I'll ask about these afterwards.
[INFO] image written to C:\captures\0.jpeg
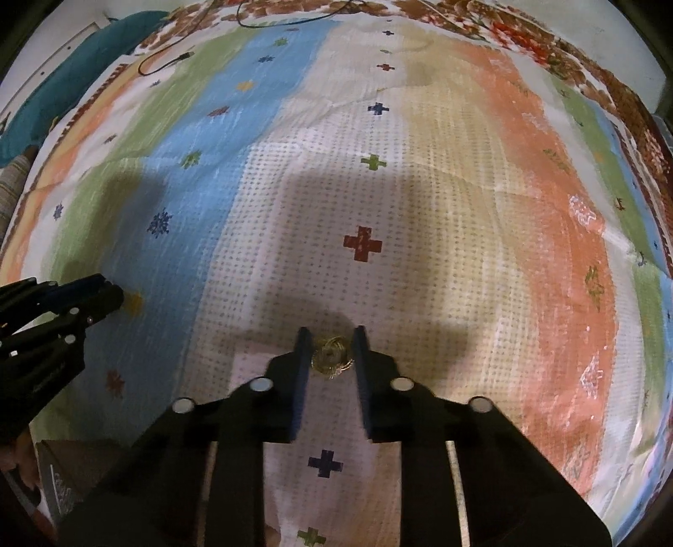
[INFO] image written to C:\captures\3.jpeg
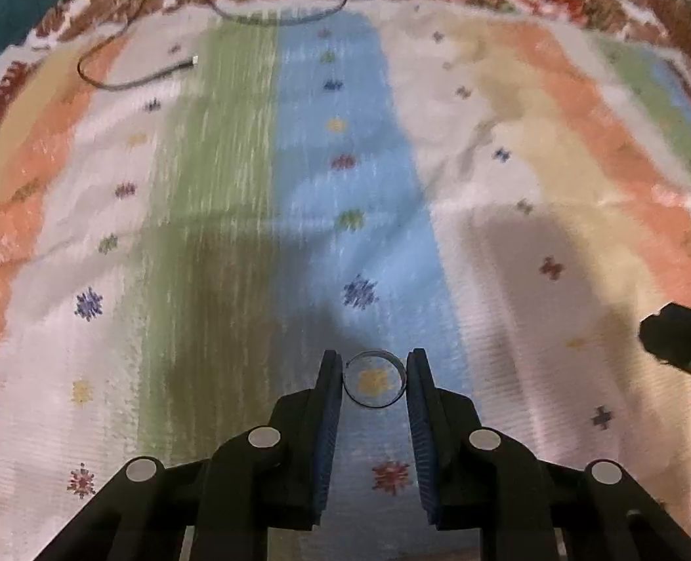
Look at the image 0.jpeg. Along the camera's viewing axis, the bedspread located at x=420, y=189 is fourteen centimetres out.
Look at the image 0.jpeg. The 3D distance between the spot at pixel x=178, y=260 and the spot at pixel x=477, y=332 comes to eighteen centimetres.
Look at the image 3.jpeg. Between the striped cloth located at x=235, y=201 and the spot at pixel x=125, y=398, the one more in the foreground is the spot at pixel x=125, y=398.
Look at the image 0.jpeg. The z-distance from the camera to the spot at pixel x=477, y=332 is twelve centimetres.
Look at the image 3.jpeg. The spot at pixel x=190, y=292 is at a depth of twenty-five centimetres.
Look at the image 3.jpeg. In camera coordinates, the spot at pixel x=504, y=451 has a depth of seven centimetres.
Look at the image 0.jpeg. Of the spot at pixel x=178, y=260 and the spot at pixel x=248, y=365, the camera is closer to the spot at pixel x=248, y=365.
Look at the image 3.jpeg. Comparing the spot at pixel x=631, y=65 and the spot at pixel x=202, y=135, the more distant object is the spot at pixel x=631, y=65.
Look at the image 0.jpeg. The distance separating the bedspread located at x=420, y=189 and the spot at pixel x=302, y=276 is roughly nine centimetres.
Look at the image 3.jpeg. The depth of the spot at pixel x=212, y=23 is forty-five centimetres.
